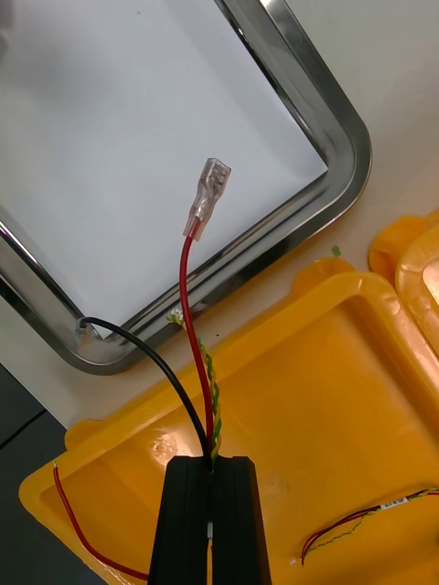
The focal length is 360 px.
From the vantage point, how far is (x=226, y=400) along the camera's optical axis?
0.305m

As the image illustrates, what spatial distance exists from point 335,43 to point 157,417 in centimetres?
26.4

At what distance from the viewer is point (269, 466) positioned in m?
0.322

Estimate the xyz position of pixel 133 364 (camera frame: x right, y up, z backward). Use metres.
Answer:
(-0.058, -0.054, -0.270)

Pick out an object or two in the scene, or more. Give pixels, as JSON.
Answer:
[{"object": "black cable", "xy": [155, 360]}]

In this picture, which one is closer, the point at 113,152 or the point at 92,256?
the point at 113,152

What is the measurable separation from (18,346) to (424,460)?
36.4 cm

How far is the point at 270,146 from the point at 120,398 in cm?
23.7

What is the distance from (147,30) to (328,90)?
12.0cm

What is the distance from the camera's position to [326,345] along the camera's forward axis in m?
0.283

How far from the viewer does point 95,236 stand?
10.53 inches

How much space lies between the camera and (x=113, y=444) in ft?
0.813

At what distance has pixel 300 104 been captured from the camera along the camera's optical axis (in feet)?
0.739

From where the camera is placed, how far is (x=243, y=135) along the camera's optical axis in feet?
0.786

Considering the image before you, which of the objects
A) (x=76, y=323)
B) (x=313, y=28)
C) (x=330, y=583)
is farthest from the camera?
(x=330, y=583)

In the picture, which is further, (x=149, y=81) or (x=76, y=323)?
(x=76, y=323)

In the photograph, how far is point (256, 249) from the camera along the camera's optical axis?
242 millimetres

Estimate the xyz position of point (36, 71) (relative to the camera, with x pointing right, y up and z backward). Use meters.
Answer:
(-0.116, 0.146, -0.236)
